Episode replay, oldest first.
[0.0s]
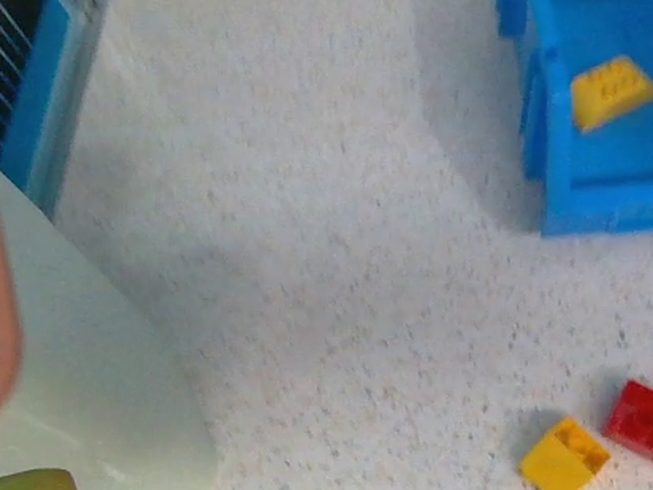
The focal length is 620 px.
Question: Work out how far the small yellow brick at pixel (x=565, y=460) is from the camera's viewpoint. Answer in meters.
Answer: 0.306

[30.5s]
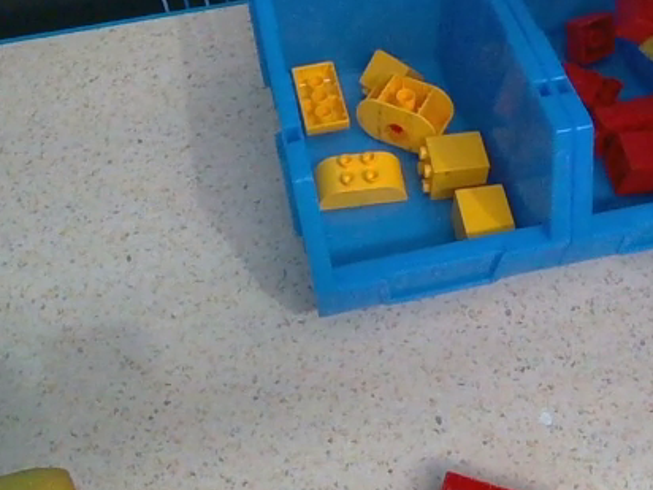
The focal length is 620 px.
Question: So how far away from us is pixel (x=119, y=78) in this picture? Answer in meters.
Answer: 0.527

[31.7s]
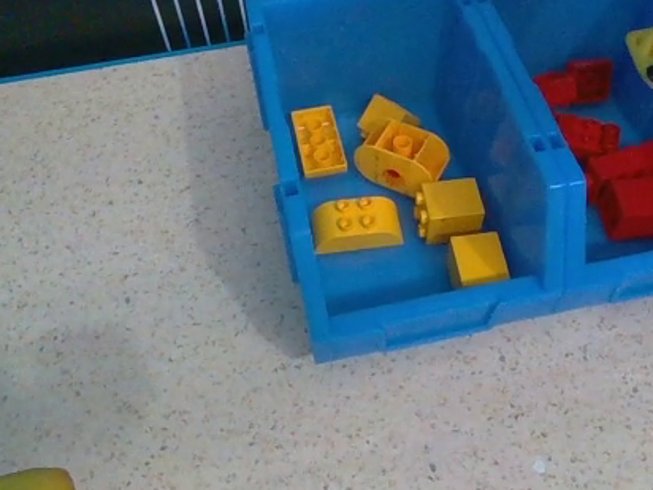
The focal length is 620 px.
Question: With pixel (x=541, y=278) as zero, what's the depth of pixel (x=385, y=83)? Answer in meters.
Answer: 0.129

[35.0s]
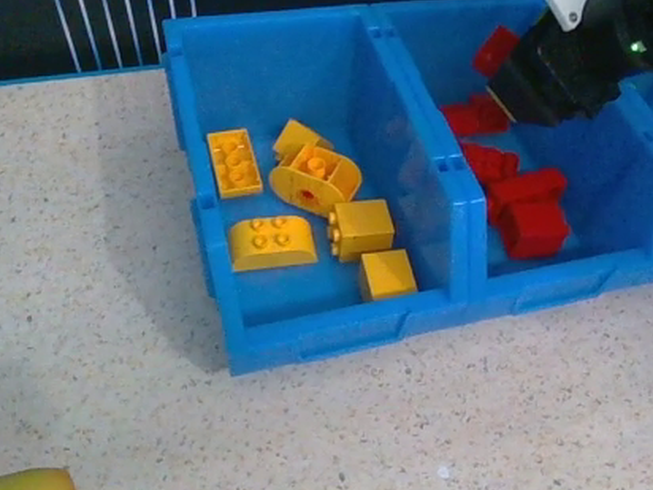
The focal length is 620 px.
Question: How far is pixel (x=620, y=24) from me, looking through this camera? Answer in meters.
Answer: 0.343

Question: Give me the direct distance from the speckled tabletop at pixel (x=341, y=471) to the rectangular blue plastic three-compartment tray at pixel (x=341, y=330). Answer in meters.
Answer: 0.087

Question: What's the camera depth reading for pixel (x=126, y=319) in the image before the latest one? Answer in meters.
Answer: 0.427

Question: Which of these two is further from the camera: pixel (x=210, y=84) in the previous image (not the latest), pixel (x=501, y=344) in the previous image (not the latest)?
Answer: pixel (x=210, y=84) in the previous image (not the latest)

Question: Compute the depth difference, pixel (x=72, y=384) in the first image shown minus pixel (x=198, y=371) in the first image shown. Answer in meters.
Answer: -0.169

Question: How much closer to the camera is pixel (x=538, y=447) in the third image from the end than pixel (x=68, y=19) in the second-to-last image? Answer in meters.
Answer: 0.217

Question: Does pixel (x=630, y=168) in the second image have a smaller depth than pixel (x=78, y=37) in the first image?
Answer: yes

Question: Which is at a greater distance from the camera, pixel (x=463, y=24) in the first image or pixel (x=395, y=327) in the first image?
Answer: pixel (x=463, y=24) in the first image

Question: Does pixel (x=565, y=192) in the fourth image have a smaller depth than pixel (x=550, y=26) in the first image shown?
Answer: no

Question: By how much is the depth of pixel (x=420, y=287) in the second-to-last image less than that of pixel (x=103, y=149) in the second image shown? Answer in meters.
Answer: 0.065

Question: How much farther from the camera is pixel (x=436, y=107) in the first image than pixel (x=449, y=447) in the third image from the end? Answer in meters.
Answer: 0.120

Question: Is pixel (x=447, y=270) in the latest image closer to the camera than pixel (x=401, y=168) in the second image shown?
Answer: yes

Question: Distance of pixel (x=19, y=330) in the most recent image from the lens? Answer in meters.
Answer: 0.420

